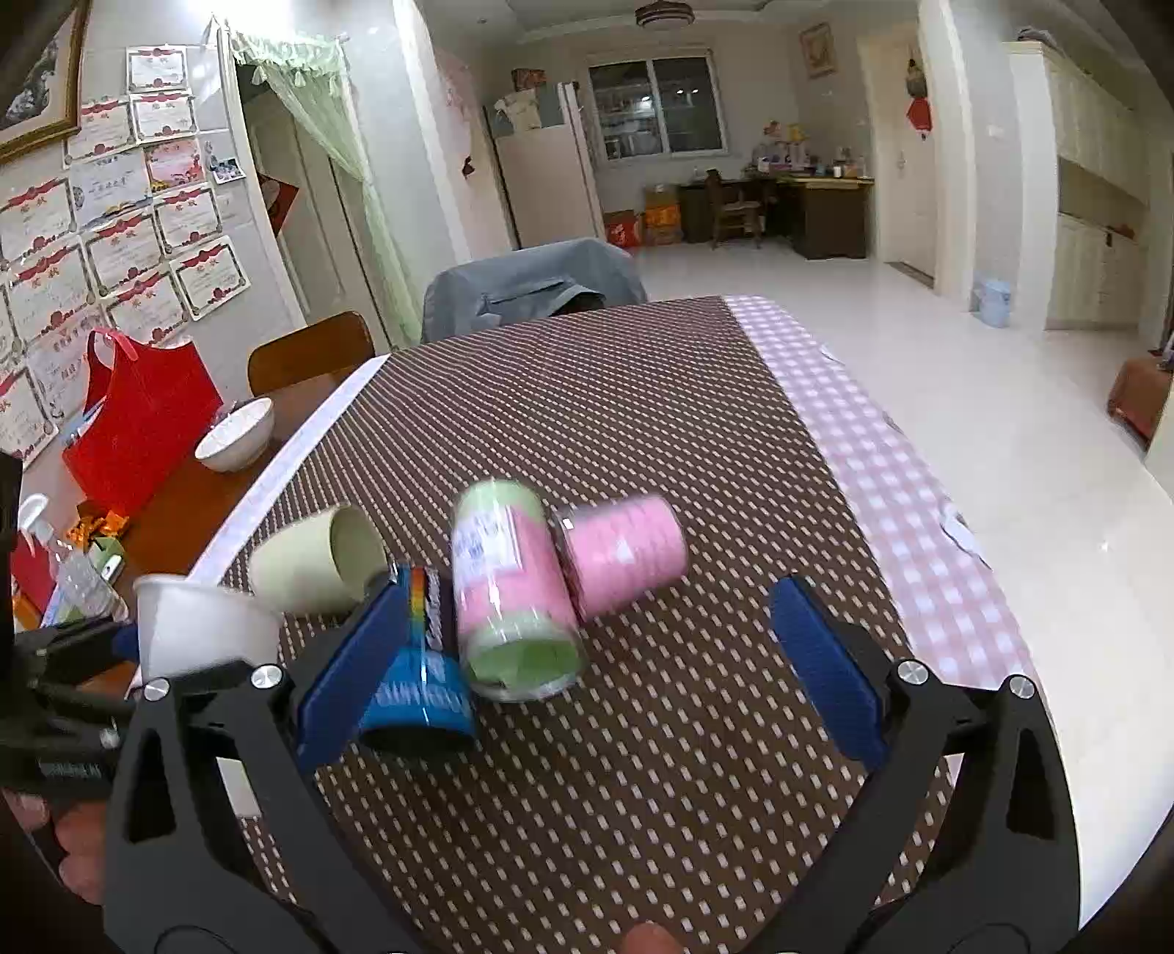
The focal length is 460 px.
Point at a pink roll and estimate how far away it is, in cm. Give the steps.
Location: (624, 553)
Endpoints: (573, 566), (684, 540)
Size in the image = √((684 − 573)² + (566 − 540)²) = 114 px
Real size ≈ 6.6 cm
Depth = focal length × real size ÷ size in the image = 460 × 6.6 ÷ 114 = 26.6 cm
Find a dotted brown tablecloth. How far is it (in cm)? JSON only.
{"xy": [624, 425], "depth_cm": 44.0}
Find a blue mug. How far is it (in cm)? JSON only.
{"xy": [419, 697], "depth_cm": 18.6}
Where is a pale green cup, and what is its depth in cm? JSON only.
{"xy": [315, 561], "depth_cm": 26.8}
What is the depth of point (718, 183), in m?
3.663
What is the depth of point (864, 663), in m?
0.071
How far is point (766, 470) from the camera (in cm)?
34.7
